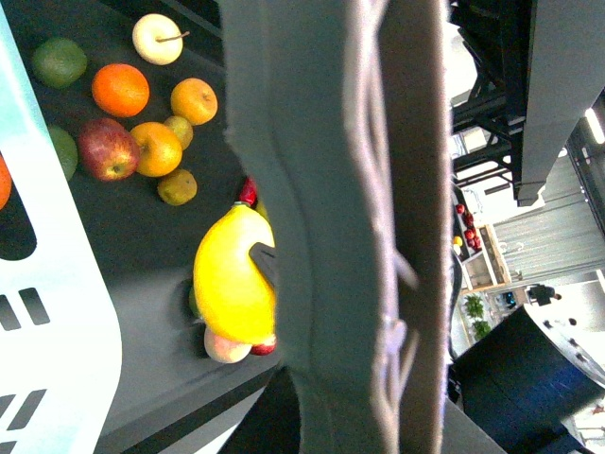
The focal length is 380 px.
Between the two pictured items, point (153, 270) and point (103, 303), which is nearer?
point (103, 303)

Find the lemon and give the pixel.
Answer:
(232, 278)

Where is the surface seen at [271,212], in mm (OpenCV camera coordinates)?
(-5, -3, 65)

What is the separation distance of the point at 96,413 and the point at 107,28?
62.1 cm

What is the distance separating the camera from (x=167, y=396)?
0.519 meters

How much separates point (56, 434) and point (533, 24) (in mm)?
501

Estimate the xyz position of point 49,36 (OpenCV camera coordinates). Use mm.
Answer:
(-351, -271, 519)

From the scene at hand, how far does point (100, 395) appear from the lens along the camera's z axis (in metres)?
0.214

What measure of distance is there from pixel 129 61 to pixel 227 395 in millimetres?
698

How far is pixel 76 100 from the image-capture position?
523 millimetres

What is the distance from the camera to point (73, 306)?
0.733 ft

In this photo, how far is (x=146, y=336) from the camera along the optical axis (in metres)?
0.518

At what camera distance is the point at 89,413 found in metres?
0.209

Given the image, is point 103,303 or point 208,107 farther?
point 208,107

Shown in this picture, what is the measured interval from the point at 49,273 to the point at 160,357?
0.345 meters

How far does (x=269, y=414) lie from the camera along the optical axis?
7.3 cm

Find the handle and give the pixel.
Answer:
(321,237)

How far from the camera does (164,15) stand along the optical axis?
2.230ft

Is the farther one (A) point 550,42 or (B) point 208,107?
(B) point 208,107
